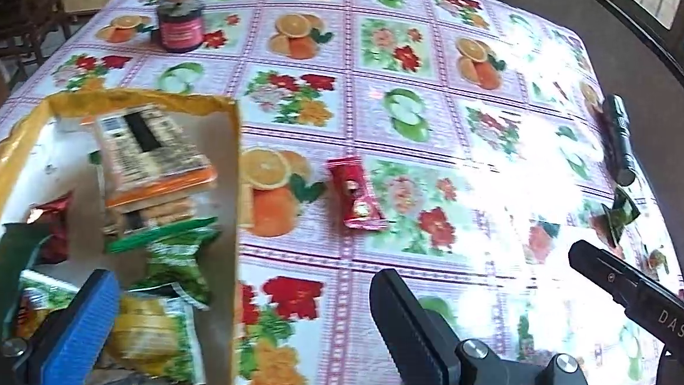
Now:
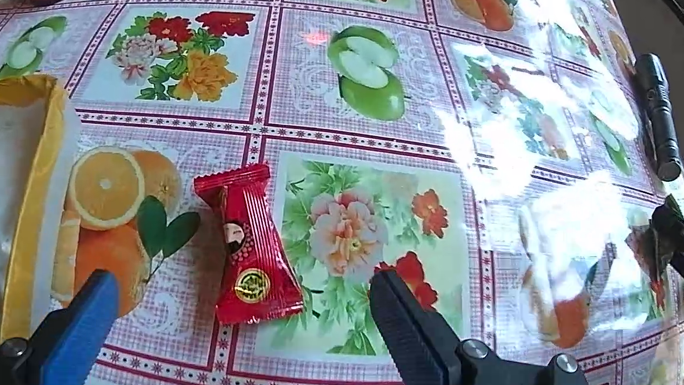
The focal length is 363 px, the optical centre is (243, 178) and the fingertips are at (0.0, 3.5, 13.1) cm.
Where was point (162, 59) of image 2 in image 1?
[284, 100]
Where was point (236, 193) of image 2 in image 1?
[349, 167]
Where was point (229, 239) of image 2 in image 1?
[348, 188]
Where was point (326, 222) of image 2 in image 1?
[393, 189]
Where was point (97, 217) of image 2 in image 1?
[262, 183]
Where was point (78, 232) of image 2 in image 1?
[251, 190]
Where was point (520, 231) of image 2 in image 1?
[501, 202]
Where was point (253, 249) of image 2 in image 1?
[362, 193]
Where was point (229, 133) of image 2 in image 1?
[334, 144]
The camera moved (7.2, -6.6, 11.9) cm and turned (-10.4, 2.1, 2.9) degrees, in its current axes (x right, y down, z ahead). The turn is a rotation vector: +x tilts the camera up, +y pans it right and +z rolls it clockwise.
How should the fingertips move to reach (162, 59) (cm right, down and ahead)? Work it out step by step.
Match in image 1: (284, 100)
Lens distortion: small
Corrected for the turn = (284, 100) rotated by (10.4, -2.1, -2.9) degrees = (267, 26)
Parallax in x = 267 - 162 = 105 px
Pixels from centre = 267 - 243 = 24 px
Depth = (focal length * move right - pixels from centre * move ahead) / parallax = (363 * 7.2 - 24 * 11.9) / 105 = (2613.6 - 285.6) / 105 = 2328 / 105 = 22.2 cm
Right of the camera ≈ -5.2 cm
Down from the camera ≈ -7.7 cm
From the fingertips = (right, down, depth) - fingertips = (-5.2, -7.7, 22.2) - (0.0, 3.5, 13.1) = (-5.2, -11.2, 9.1) cm
Between the fingers? no
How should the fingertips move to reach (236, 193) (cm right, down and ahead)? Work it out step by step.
Match in image 1: (349, 167)
Lens distortion: small
Corrected for the turn = (349, 167) rotated by (10.4, -2.1, -2.9) degrees = (335, 95)
Parallax in x = 335 - 236 = 99 px
Pixels from centre = 335 - 243 = 92 px
Depth = (focal length * move right - pixels from centre * move ahead) / parallax = (363 * 7.2 - 92 * 11.9) / 99 = (2613.6 - 1094.8) / 99 = 1518.8 / 99 = 15.3 cm
Right of the camera = (x - centre x) * depth / focal length = (236 - 243) * 15.3 / 363 = -0.3 cm
Down from the camera = (y - centre y) * depth / focal length = (193 - 178) * 15.3 / 363 = 0.6 cm
From the fingertips = (right, down, depth) - fingertips = (-0.3, 0.6, 15.3) - (0.0, 3.5, 13.1) = (-0.3, -2.9, 2.2) cm
Between the fingers? no
